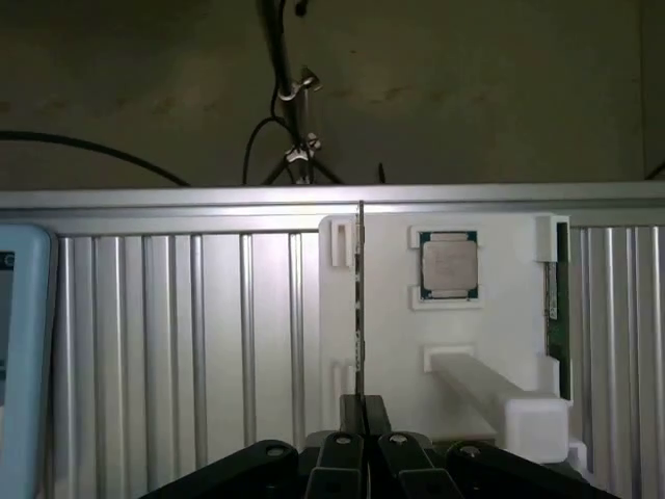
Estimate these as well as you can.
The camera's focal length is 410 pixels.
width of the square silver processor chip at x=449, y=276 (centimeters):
4.3
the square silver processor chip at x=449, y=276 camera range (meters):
0.313
